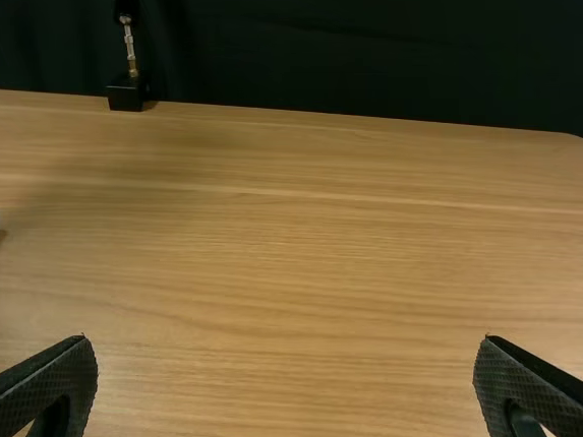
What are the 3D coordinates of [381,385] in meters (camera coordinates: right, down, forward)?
(0.057, 0.106, 0.251)

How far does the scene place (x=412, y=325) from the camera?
292 millimetres

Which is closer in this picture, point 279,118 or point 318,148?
point 318,148

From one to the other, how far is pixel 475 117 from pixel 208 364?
25.91 inches

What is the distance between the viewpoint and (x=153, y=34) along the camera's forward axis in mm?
655

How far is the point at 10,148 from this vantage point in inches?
17.56

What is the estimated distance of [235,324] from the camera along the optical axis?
0.278 metres

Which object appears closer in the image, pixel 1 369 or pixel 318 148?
pixel 1 369

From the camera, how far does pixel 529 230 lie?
402mm

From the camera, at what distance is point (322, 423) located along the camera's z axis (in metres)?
0.228

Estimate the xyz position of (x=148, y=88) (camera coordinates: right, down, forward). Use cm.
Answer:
(-21.7, -19.7, 59.0)

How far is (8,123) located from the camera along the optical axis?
495 millimetres

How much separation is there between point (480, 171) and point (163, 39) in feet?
1.775

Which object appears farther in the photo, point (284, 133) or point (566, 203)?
point (284, 133)

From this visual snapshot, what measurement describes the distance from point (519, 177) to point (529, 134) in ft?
0.522

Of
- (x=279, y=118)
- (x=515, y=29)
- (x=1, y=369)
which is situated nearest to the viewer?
(x=1, y=369)

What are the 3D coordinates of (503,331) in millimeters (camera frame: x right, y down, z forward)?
(157, 84, 294)

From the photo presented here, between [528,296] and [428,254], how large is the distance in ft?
0.276

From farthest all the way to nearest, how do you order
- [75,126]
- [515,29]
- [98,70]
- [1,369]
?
1. [98,70]
2. [515,29]
3. [75,126]
4. [1,369]

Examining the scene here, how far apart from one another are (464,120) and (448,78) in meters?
0.086

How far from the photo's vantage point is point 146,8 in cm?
63.4

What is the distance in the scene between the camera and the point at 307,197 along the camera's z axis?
1.360 feet

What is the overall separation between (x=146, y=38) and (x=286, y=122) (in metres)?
0.308
